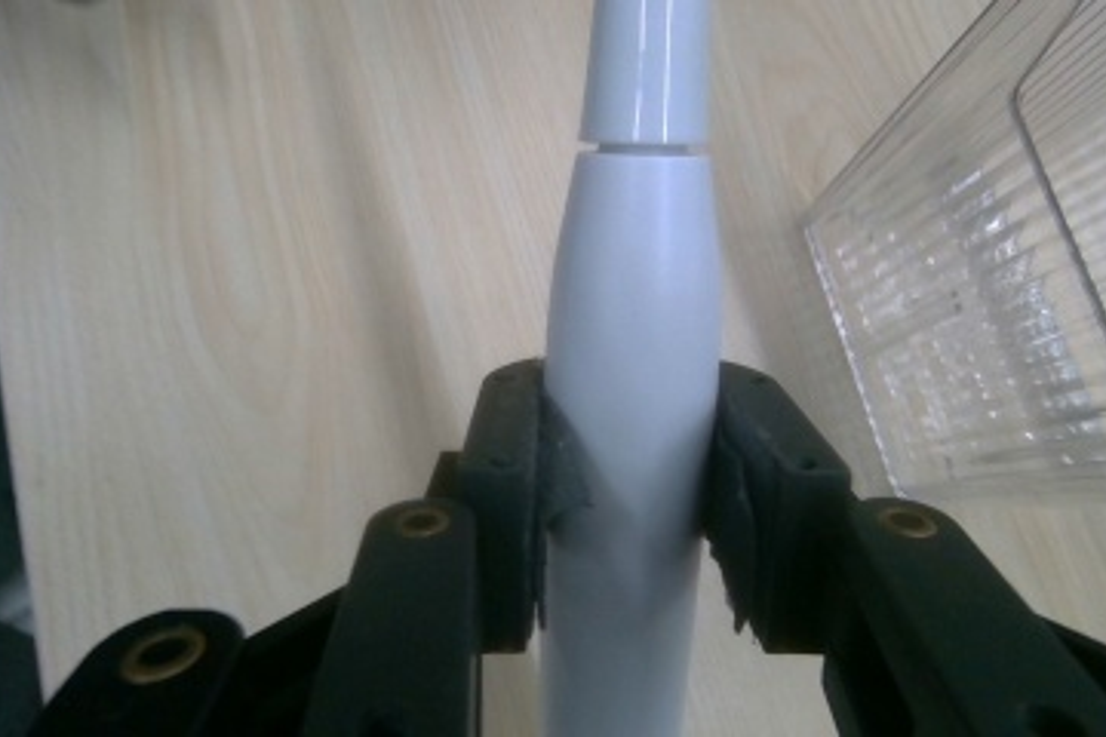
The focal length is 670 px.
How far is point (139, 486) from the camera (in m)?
0.173
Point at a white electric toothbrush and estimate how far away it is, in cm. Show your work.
Pixel: (634, 382)
Opposite edges: (545, 367), (717, 369)
Size in pixels = √((717 − 545)² + (369 − 367)²) = 172 px
Real size ≈ 2.3 cm
Distance from the camera = focal length × real size ÷ size in pixels = 670 × 2.3 ÷ 172 = 9.0 cm
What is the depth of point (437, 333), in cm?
19.2
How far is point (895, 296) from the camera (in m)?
0.182
